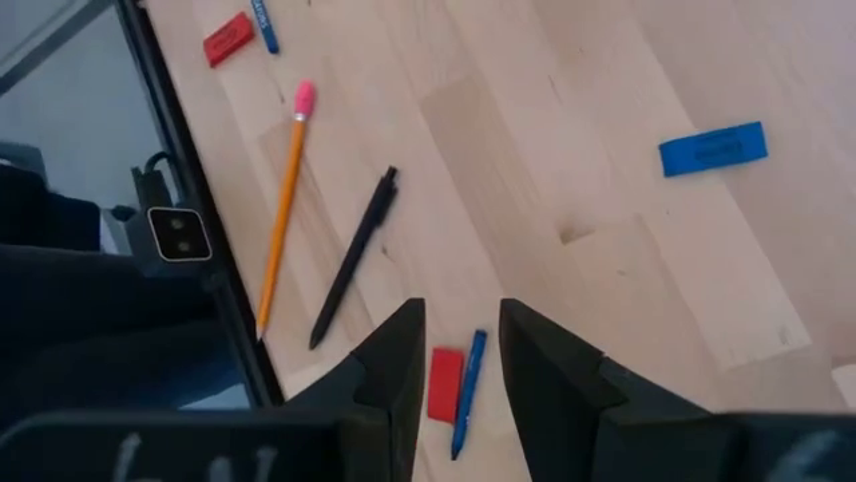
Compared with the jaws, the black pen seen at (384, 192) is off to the left.
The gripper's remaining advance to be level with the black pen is 19.7 cm.
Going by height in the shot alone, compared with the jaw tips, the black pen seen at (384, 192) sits higher.
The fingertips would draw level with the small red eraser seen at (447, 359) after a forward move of 14.5 cm.
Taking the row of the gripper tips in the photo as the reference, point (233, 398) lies below it.
